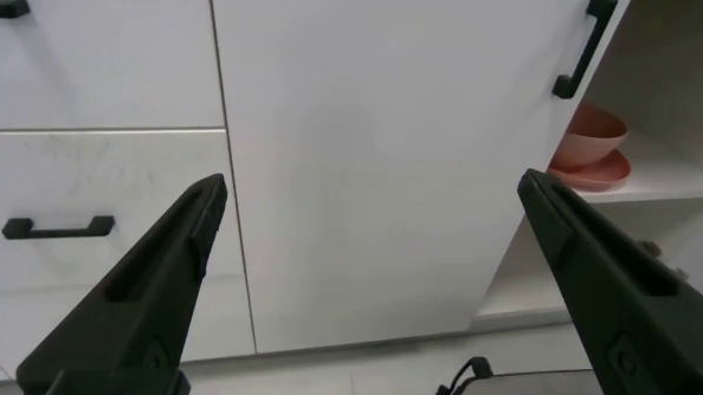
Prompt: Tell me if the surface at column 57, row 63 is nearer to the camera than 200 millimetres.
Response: no

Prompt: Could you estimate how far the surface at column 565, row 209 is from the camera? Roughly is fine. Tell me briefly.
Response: Around 107 millimetres.

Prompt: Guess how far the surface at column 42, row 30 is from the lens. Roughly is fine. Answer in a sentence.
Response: The camera is 307 millimetres from the surface at column 42, row 30.

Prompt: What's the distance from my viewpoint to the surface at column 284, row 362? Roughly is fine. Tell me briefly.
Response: Around 728 millimetres.

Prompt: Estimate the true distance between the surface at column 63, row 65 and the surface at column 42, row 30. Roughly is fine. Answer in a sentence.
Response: My estimate is 28 millimetres.

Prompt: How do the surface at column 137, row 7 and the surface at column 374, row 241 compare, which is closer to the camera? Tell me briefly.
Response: Closer: the surface at column 137, row 7

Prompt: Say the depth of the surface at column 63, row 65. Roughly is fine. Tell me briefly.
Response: Approximately 325 millimetres.

